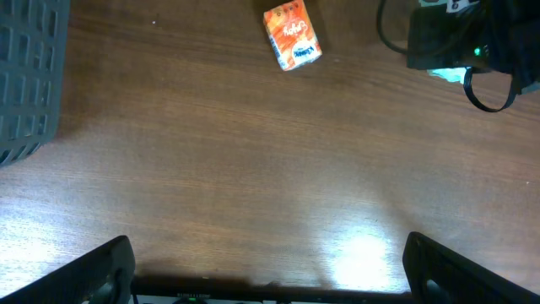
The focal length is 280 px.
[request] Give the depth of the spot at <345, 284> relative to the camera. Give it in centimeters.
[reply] 43.1 cm
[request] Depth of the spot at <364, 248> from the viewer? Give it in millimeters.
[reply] 429 mm
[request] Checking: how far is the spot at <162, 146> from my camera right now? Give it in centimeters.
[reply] 36.3 cm
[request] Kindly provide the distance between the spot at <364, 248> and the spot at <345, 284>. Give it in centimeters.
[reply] 6.4 cm
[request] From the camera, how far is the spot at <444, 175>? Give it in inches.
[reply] 17.1 in
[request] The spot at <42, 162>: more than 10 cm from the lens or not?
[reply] Yes
